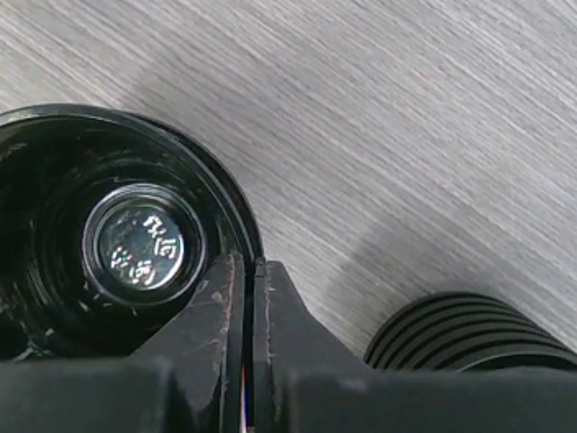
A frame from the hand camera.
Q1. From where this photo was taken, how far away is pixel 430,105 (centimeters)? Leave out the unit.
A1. 31.0

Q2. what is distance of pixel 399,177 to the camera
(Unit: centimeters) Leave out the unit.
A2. 30.9

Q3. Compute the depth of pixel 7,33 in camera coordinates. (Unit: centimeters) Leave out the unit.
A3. 28.3

